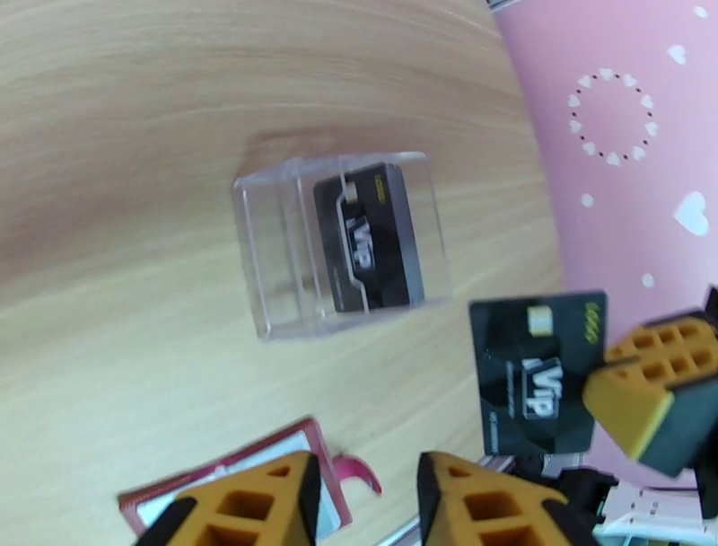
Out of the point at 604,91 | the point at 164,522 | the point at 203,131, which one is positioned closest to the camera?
the point at 164,522

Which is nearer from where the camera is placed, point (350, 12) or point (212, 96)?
point (212, 96)

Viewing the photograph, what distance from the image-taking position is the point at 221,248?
224 millimetres

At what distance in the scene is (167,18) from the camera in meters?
0.19

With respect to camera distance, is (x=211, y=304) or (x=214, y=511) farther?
(x=211, y=304)

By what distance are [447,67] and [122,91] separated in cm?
35.2

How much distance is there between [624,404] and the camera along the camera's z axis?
10.7 cm

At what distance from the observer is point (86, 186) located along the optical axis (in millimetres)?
169

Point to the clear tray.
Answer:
(269, 260)

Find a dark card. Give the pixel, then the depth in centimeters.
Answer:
[537, 374], 13.4 centimeters

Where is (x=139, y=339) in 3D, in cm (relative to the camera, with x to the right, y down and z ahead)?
(-12.8, 3.4, 18.8)

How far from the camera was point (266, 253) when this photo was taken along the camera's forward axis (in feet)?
0.80

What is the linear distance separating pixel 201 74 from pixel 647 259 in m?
0.65

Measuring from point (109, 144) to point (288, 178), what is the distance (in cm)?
12.8

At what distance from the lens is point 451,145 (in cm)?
37.4

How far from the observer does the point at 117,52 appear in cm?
17.3

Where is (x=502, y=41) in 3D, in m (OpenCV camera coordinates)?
(0.235, -0.398, 0.500)

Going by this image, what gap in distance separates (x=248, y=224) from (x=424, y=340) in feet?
0.60

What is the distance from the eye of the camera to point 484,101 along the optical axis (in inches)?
16.88
